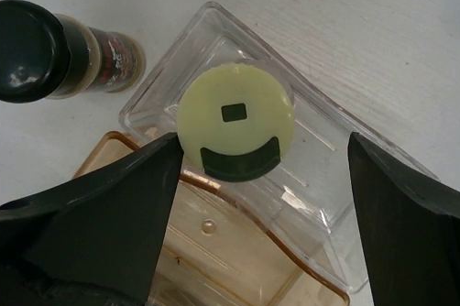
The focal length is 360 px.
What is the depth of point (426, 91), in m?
0.256
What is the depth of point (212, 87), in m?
0.139
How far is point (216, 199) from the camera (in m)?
0.252
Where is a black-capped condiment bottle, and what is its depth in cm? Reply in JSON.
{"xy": [44, 54], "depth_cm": 13.8}
